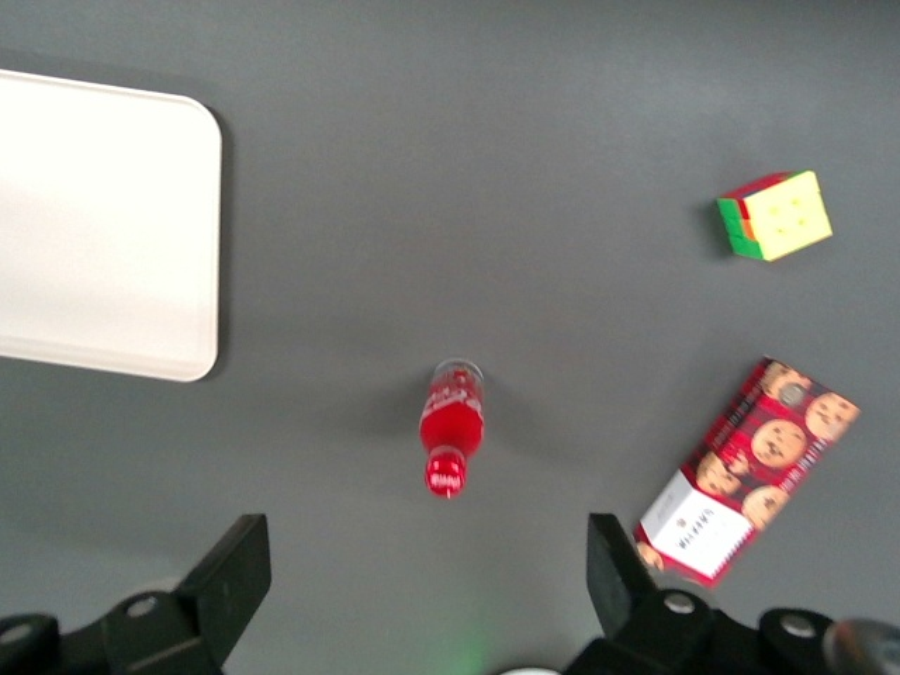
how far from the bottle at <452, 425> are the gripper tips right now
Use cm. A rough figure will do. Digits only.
27
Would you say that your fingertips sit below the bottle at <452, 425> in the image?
yes
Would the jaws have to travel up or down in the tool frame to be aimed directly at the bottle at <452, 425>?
down
